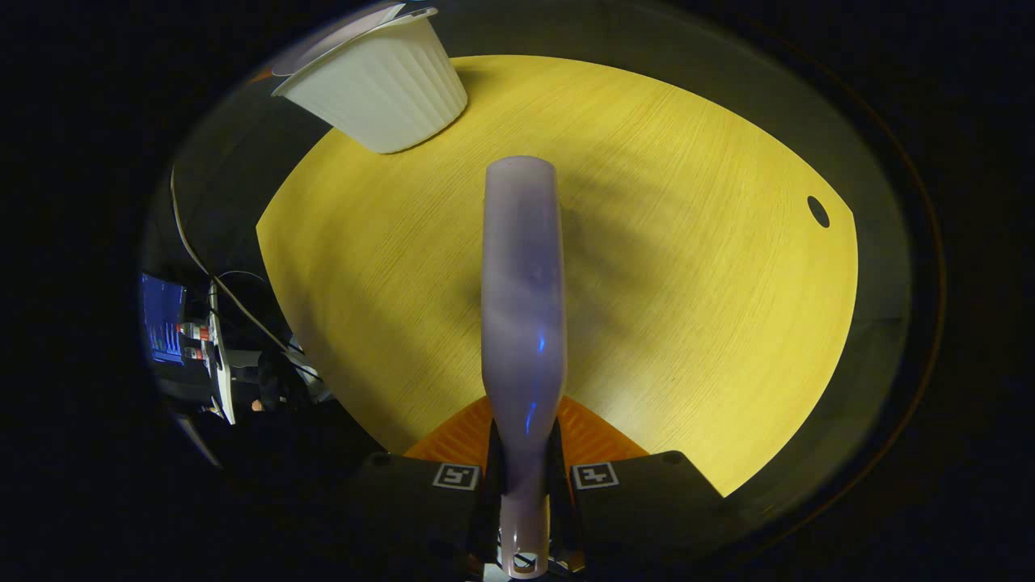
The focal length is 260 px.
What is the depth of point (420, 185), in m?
0.18
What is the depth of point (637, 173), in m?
0.15
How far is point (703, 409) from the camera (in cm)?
12.3
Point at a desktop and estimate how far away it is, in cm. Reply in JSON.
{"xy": [711, 323], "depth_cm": 12.9}
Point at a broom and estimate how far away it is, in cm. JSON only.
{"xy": [521, 284], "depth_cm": 9.6}
